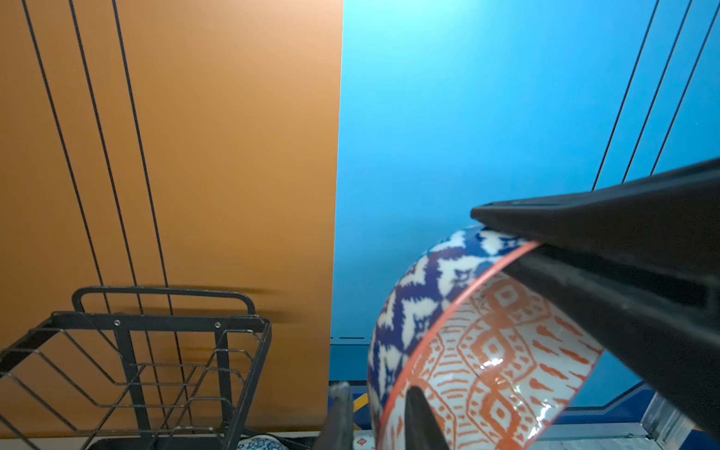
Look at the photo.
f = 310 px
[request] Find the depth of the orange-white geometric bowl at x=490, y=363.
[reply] I'd say 15.1 centimetres.
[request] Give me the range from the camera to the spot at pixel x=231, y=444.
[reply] It's roughly 21.5 centimetres from the lens.
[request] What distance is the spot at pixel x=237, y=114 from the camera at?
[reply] 33.1 centimetres, roughly.
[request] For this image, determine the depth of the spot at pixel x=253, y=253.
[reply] About 39.0 centimetres.
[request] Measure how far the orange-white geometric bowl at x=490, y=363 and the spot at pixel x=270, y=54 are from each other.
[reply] Approximately 31.2 centimetres.
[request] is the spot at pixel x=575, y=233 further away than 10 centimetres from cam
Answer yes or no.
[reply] no
